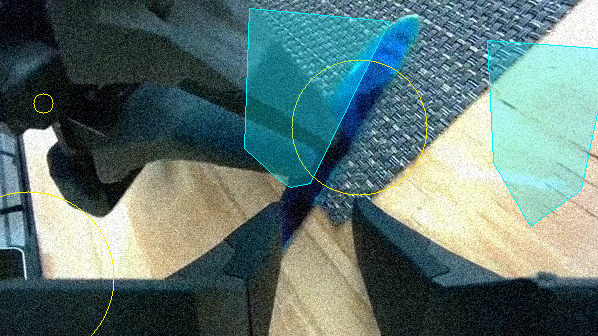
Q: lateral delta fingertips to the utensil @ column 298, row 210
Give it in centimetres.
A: Approximately 1.1 cm left.
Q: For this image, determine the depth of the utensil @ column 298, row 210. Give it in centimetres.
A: It's about 12.2 cm away.
